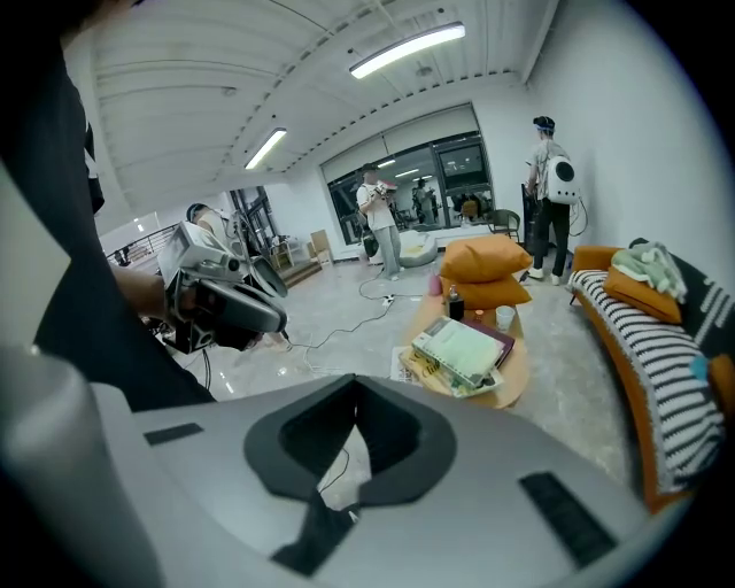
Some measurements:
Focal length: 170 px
Q1. From this vantage point, how far off is the spot at (326,396)?
A1. 0.3 ft

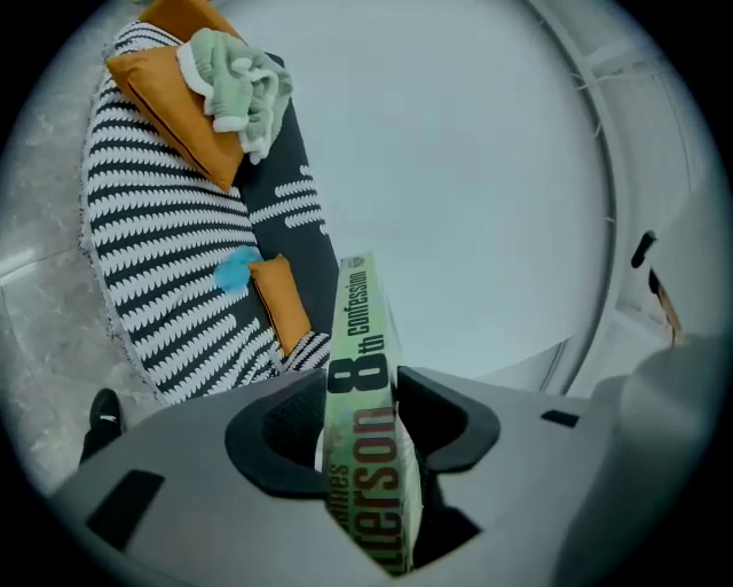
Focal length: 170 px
Q2. From this vantage point, how far off is the spot at (301,153)?
A2. 2.0 ft

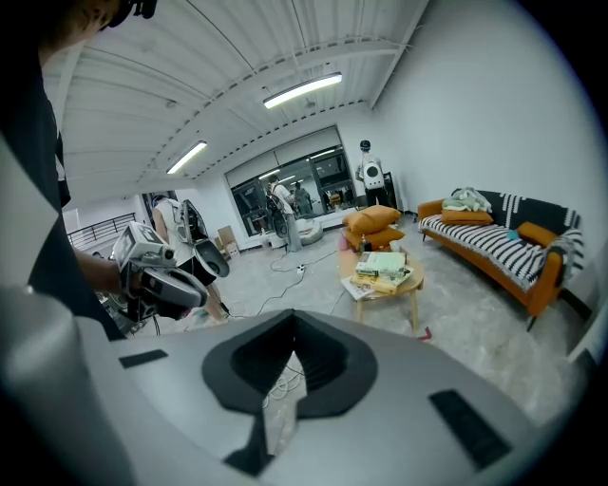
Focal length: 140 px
Q3. From this vantage point, how far off is the spot at (372,338)?
A3. 0.2 ft

